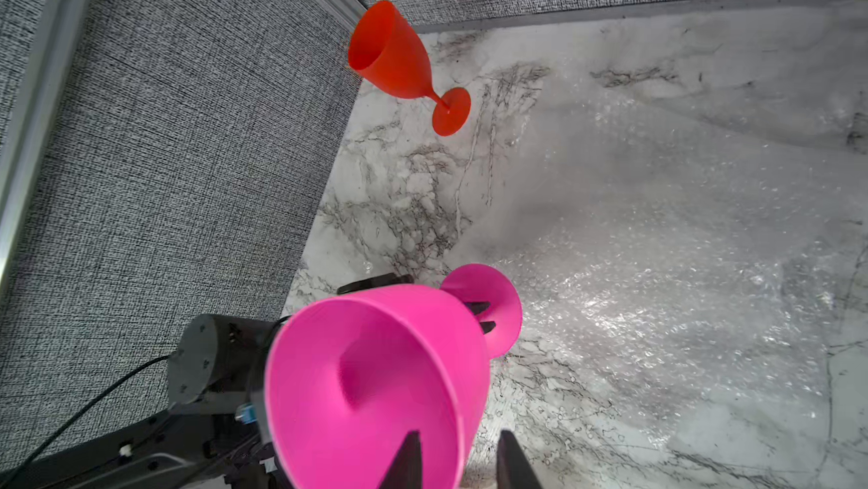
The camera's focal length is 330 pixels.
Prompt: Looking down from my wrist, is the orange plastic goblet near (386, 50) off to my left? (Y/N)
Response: Y.

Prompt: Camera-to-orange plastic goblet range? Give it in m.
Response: The depth is 0.382 m.

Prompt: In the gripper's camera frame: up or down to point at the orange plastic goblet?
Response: I'd say up.

